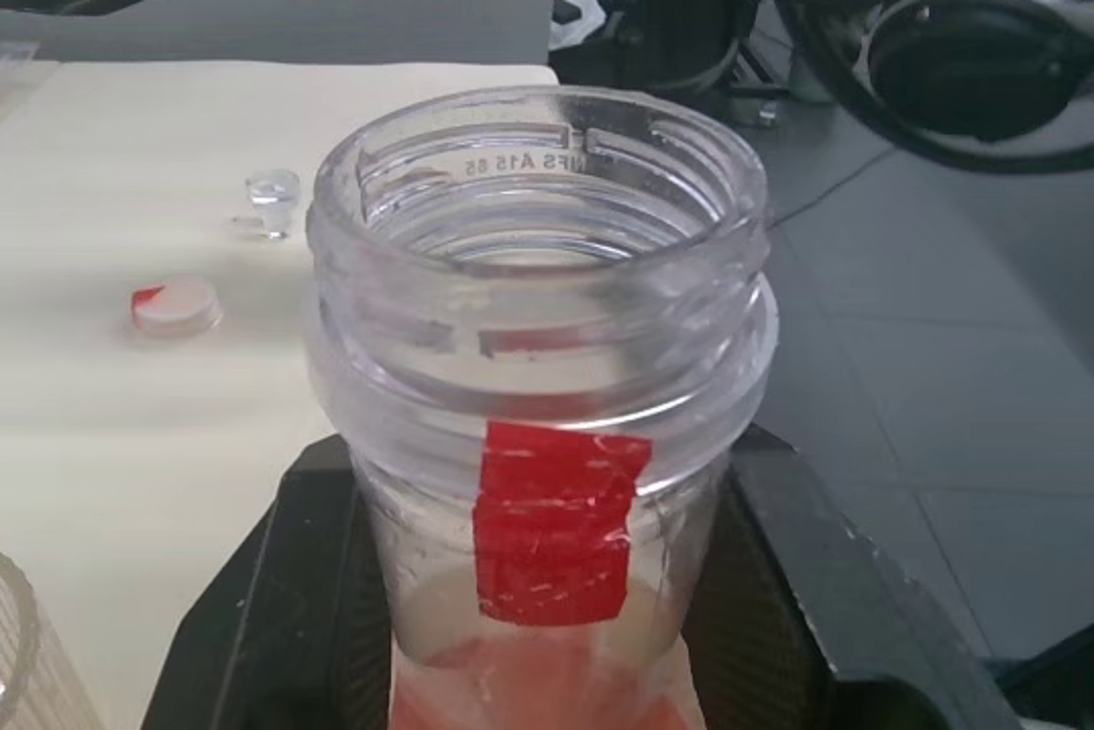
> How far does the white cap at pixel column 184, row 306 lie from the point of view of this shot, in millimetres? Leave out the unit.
358
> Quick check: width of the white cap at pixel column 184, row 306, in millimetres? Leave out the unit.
39
